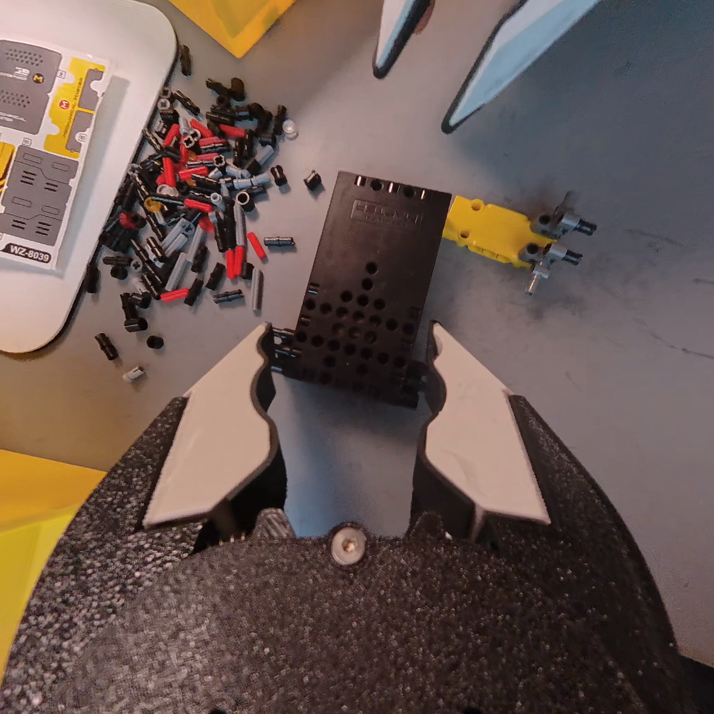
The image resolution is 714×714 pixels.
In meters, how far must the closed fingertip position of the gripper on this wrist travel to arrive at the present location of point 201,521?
0.109

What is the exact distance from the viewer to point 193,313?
173 mm

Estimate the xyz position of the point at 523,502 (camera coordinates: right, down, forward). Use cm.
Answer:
(3.5, 3.1, 6.3)

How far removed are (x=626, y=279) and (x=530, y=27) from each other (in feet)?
0.405

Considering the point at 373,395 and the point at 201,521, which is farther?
the point at 373,395

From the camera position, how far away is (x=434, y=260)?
14.1 cm

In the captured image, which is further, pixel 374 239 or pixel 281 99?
pixel 281 99

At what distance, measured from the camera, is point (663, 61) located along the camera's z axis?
164 millimetres

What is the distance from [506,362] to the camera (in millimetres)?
159

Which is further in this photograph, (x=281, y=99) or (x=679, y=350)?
(x=281, y=99)

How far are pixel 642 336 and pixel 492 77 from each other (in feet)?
0.463

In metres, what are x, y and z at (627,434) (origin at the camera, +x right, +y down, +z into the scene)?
(0.137, 0.039, 0.152)

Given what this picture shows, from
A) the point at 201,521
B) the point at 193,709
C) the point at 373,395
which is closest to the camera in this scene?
the point at 193,709

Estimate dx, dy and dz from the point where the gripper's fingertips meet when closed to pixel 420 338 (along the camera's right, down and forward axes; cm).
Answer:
(3.5, 0.5, 1.1)

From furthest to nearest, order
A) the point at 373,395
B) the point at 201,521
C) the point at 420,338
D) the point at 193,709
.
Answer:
the point at 420,338, the point at 373,395, the point at 201,521, the point at 193,709

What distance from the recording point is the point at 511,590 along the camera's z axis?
4.7 centimetres

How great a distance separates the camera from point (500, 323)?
161 millimetres

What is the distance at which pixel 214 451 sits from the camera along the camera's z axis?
7.3 cm

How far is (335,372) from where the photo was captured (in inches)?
5.56

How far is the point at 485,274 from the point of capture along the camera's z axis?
163 millimetres

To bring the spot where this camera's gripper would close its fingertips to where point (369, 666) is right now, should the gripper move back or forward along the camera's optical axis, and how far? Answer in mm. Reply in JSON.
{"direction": "back", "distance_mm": 113}

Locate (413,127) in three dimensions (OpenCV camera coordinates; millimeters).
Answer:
(33, -132, 172)

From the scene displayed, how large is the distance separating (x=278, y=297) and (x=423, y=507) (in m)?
0.133

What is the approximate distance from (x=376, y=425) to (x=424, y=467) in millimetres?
89

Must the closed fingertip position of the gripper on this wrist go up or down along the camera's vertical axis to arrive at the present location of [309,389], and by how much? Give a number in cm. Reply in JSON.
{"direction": "down", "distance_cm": 3.2}

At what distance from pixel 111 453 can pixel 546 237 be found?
263mm

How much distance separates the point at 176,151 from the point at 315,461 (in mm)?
193
